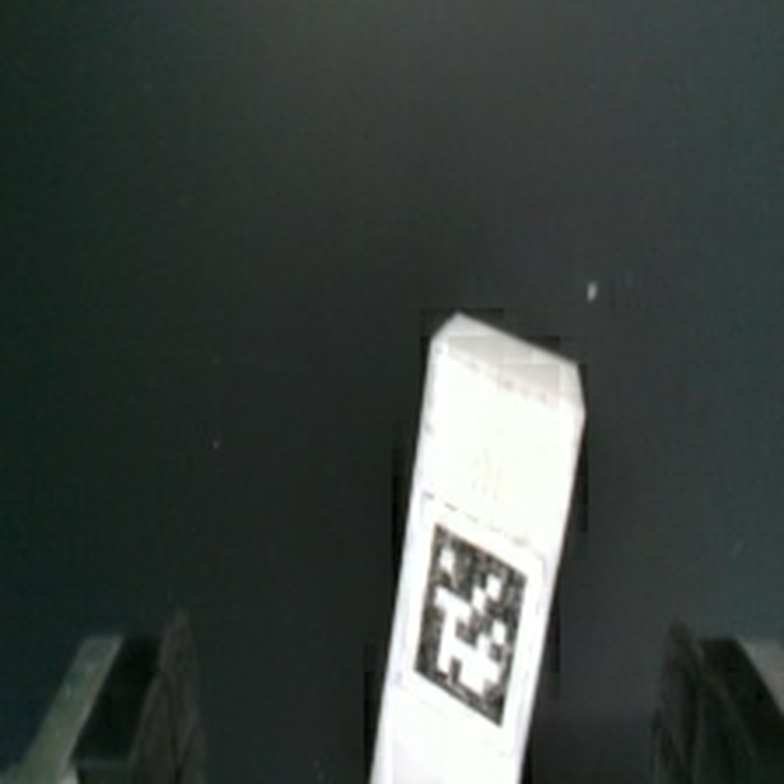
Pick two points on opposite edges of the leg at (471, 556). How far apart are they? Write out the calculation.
Physical span ≈ 3.1 cm
Opposite edges: (404, 547), (557, 568)
Span in pixels = √((557 − 404)² + (568 − 547)²) = 154 px
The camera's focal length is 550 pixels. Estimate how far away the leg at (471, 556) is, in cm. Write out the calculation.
Depth = focal length × physical span / span in pixels = 550 × 3.1 / 154 = 11.1 cm
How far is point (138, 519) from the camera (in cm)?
17.4
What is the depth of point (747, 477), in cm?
12.7
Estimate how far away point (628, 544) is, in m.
0.136
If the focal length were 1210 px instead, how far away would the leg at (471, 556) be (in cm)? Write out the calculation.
Depth = focal length × physical span / span in pixels = 1210 × 3.1 / 154 = 24.4 cm
